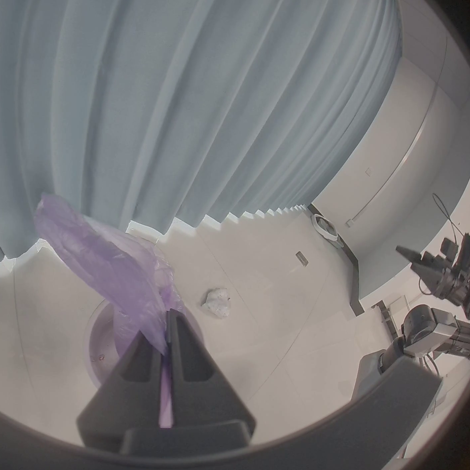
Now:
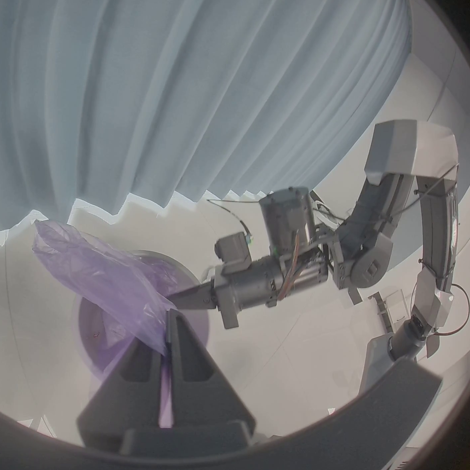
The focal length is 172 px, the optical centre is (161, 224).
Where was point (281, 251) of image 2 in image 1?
moved
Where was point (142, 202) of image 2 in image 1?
[143, 229]
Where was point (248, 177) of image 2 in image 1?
[246, 199]
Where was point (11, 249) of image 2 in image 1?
[19, 276]
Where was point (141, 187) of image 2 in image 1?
[142, 215]
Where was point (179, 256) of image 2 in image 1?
[180, 280]
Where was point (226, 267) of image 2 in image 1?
moved
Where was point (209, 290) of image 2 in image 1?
moved
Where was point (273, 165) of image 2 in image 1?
[269, 186]
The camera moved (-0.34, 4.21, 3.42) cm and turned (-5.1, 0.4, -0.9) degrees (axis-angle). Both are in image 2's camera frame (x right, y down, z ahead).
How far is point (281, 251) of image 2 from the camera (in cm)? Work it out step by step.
Same point in image 1: it moved, so can't triangulate
Depth by eye ≈ 16.5 cm
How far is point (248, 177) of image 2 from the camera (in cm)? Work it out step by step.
Same point in image 1: (246, 199)
Lens distortion: too large to triangulate
Depth by eye ≈ 91.3 cm
